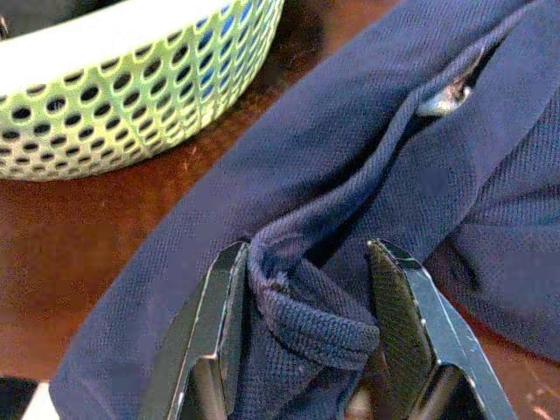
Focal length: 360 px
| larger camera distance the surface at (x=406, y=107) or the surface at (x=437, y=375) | surface at (x=406, y=107) |
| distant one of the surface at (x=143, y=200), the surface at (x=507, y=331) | surface at (x=143, y=200) |
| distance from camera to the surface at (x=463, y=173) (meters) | 0.10 |
